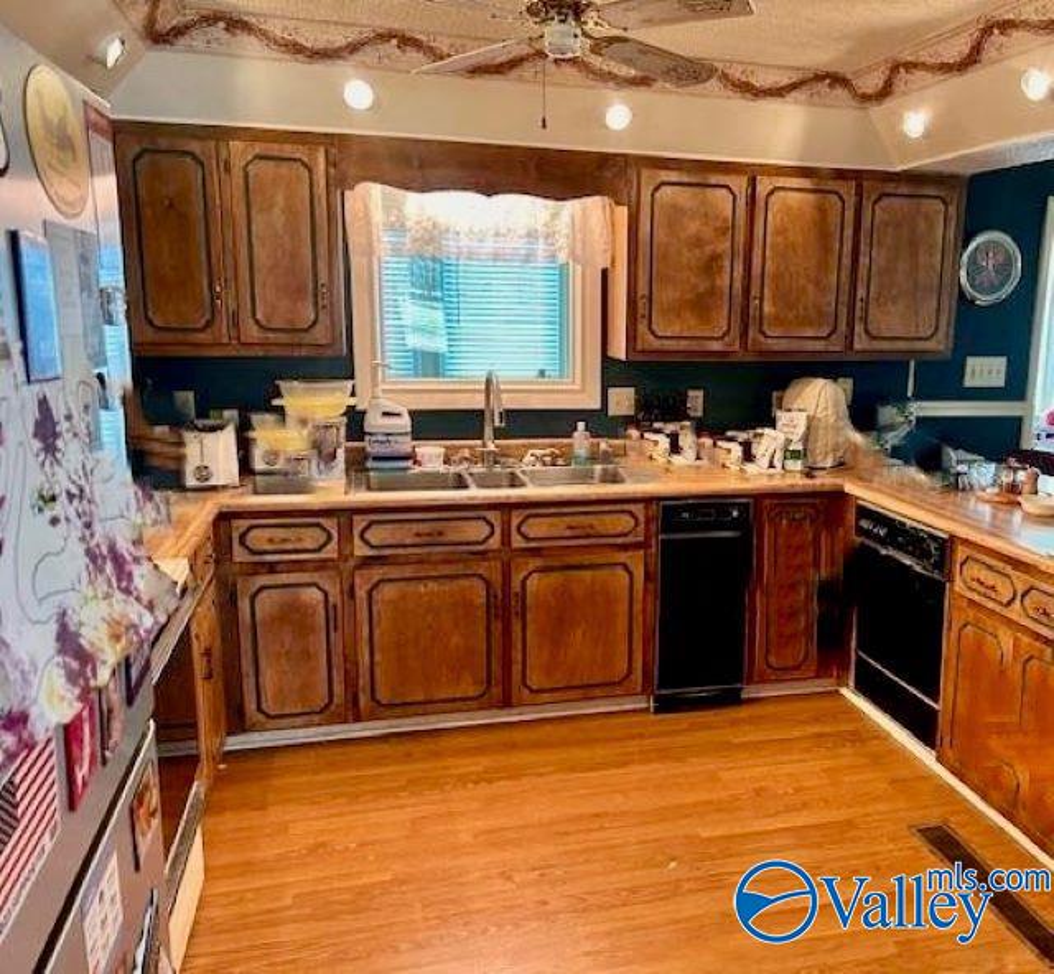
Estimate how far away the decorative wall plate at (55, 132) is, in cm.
99.6
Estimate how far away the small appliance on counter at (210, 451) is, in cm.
293.0
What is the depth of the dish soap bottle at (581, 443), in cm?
351.6
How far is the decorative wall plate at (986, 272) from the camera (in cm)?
380.5
